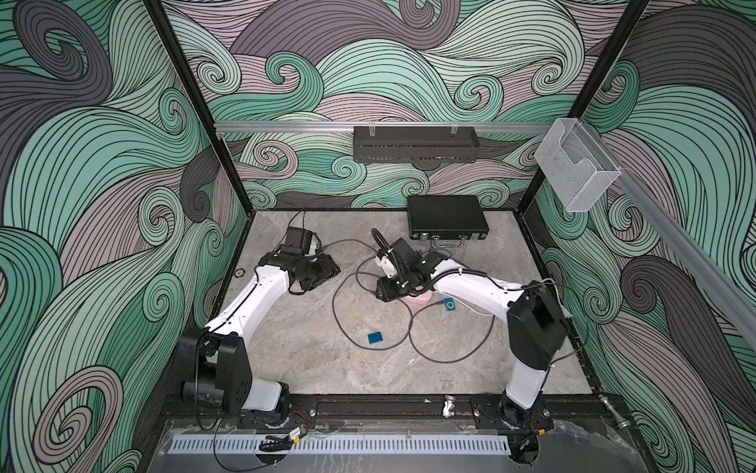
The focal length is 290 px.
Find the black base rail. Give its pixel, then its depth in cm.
(477, 412), 74.0 cm
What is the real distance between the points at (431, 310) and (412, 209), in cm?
43.0
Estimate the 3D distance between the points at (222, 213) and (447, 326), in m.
0.90
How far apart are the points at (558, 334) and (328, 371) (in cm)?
59.5
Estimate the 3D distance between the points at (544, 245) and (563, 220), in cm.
14.6
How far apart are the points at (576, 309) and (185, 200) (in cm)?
129.8
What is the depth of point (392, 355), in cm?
85.0
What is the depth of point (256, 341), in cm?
87.6
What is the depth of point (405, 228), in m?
1.18
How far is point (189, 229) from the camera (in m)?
0.89
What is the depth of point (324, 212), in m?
1.24
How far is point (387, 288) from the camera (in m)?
0.78
